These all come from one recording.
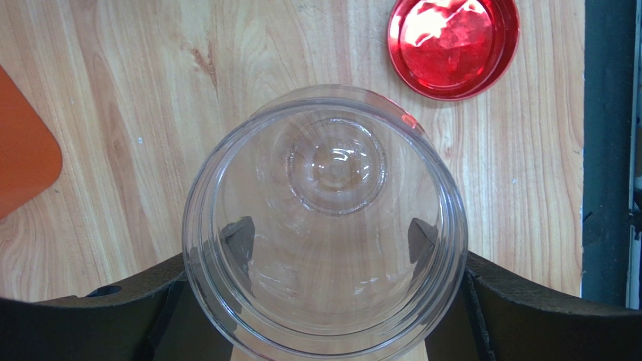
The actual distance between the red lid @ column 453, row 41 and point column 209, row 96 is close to 5 inches.
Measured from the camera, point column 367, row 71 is 7 inches away.
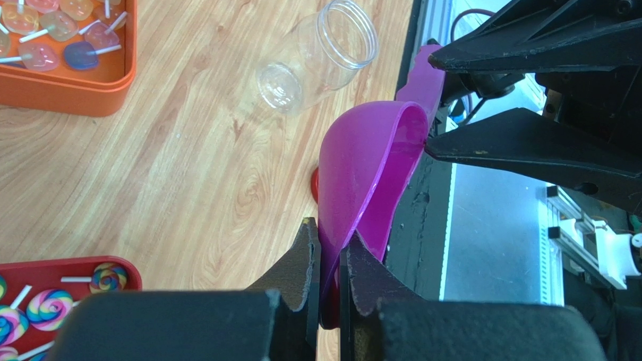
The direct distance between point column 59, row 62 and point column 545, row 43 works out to 13 inches.
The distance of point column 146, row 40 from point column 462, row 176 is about 20 inches.
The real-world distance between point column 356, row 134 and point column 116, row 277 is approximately 9 inches.
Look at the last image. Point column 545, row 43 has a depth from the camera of 6 inches.
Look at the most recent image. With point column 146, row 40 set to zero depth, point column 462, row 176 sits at 11 inches.
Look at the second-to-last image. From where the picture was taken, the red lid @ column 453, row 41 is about 7 inches away.
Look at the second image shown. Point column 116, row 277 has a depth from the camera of 10 inches.
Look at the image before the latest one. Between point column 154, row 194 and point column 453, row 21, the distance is 8 inches.
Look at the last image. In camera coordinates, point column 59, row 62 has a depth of 11 inches.
